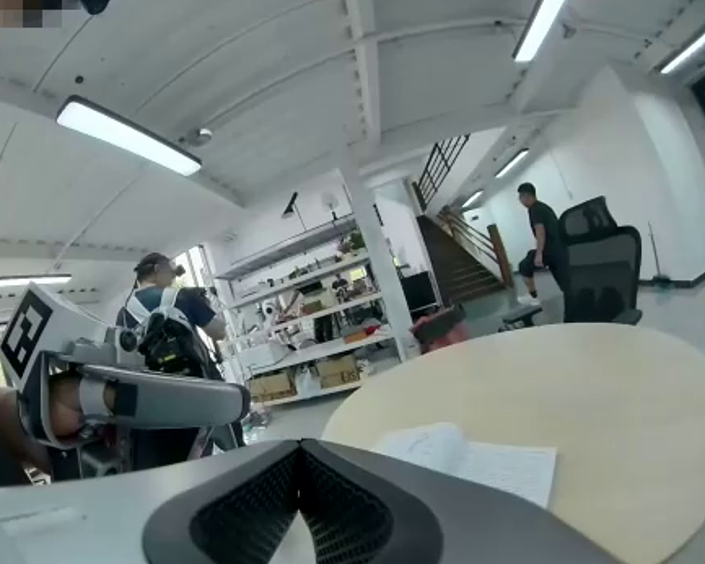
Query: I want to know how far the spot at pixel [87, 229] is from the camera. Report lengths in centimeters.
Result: 195.5 centimeters
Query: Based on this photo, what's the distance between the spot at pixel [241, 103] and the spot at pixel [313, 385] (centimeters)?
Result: 288.7 centimeters
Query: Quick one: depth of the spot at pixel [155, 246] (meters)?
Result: 3.271 meters
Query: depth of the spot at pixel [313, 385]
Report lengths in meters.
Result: 2.589 meters
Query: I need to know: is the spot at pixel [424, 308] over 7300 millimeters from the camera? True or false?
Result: false
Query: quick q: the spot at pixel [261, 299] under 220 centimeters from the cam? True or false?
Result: false
